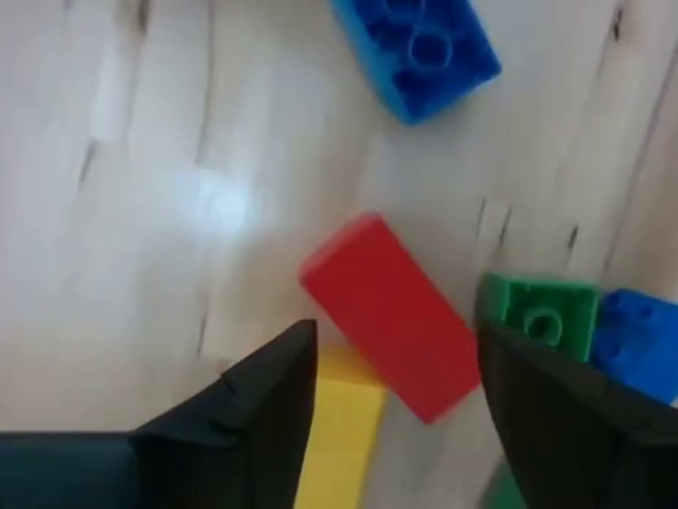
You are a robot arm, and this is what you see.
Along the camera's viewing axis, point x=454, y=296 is 16.6 cm out.
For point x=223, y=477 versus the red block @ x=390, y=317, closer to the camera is point x=223, y=477.
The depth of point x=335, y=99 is 15.2 cm.
